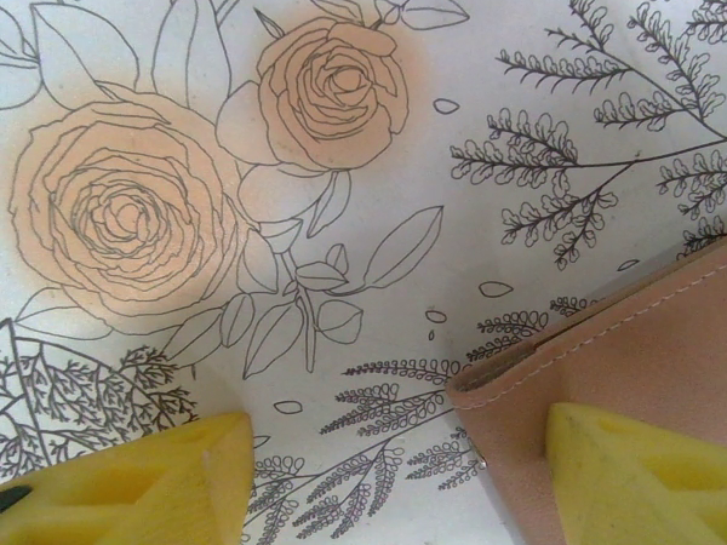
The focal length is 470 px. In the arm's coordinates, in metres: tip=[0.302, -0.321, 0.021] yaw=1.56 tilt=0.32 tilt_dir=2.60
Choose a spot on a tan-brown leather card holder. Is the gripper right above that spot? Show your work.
Tan-brown leather card holder: pixel (674, 354)
Spot straight below the gripper: (396, 418)
Offset right in the image ≈ 0.054 m
Offset up in the image ≈ 0.015 m
Image right, in the arm's axes = (cos(yaw), sin(yaw)) = (cos(1.56), sin(1.56)) = (0.011, 1.000)
Image up, in the arm's axes = (-sin(yaw), cos(yaw)) = (-1.000, 0.011)
Move = offset right × image right + offset up × image up = 0.054 × (0.011, 1.000) + 0.015 × (-1.000, 0.011) = (-0.014, 0.054) m
Goal = tip + move = (0.302, -0.321) + (-0.014, 0.054) = (0.288, -0.267) m
Distance to move = √((-0.014)² + 0.054²) = 0.056 m
Lined up (within 0.02 m)? 0.056 ≥ 0.02, so no
